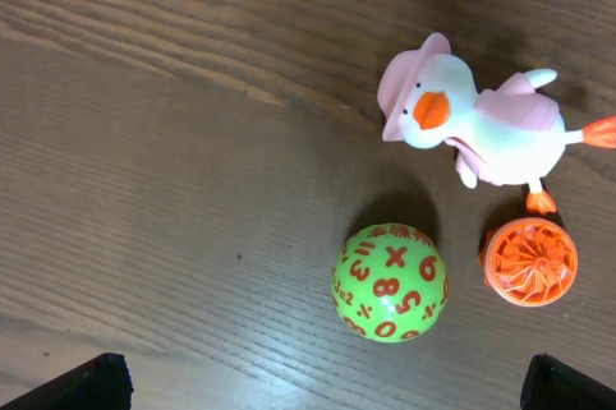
Would a gripper entering from the left border of the photo reach the orange ribbed wheel sooner than one entering from the right border? Answer: no
If a reach ended at the green ball instead of the orange ribbed wheel, which way must the arm go to fix it, left or right? Answer: right
